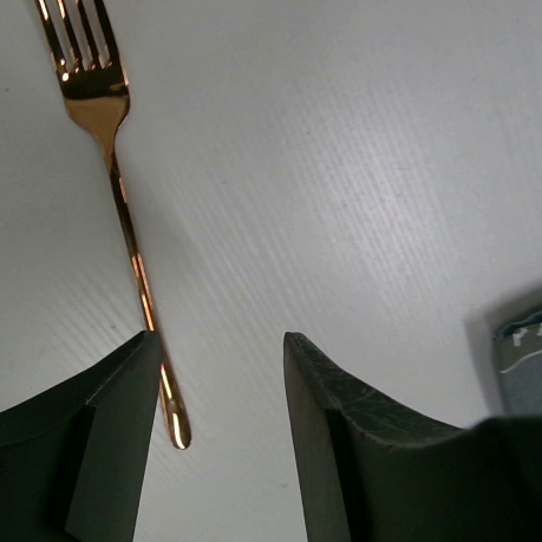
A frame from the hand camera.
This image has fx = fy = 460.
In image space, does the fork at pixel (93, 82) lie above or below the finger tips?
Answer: above
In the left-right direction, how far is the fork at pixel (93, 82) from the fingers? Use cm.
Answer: 4.6 left
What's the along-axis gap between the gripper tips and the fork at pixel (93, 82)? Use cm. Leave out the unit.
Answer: 8.1
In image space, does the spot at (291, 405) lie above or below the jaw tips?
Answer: below
